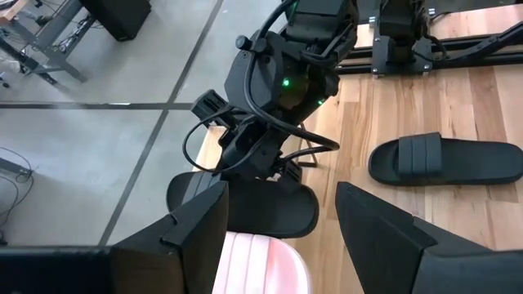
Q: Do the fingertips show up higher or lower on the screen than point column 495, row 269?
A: higher
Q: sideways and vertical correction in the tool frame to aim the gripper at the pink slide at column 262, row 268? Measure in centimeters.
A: 1.1 left, 19.2 down
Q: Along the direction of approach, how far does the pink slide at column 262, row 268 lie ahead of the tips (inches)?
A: 6.2
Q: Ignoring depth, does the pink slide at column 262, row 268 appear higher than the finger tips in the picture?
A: no
